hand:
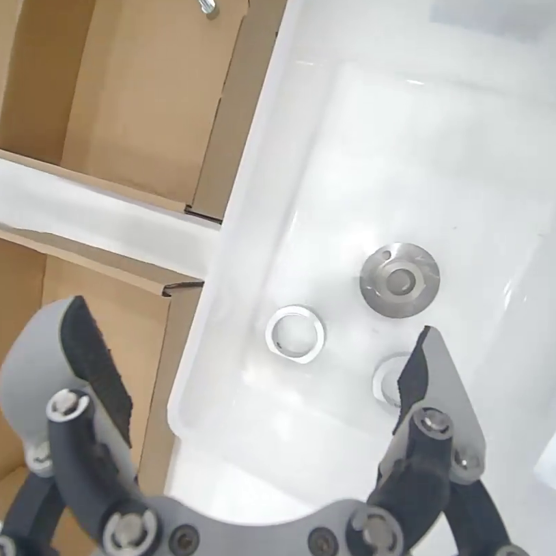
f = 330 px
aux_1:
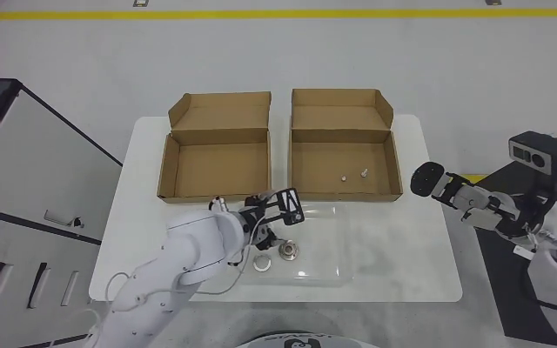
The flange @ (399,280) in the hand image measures six centimetres across.
